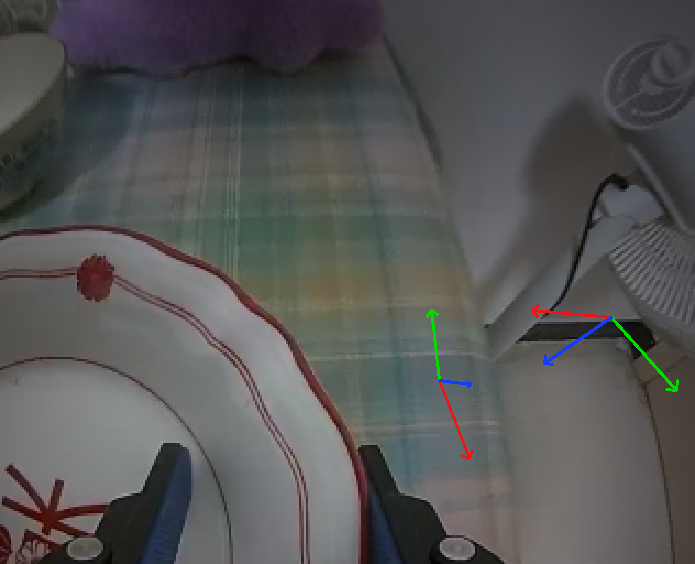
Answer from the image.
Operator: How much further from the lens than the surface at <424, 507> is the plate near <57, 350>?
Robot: 0.035 m
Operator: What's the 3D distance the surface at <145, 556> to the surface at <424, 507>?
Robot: 0.057 m
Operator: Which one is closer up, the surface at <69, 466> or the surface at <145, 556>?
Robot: the surface at <145, 556>
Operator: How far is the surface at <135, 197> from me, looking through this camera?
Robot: 0.223 m
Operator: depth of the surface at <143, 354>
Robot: 0.125 m
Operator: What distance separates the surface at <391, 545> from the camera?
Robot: 0.080 m
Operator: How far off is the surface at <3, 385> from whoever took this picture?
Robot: 0.121 m
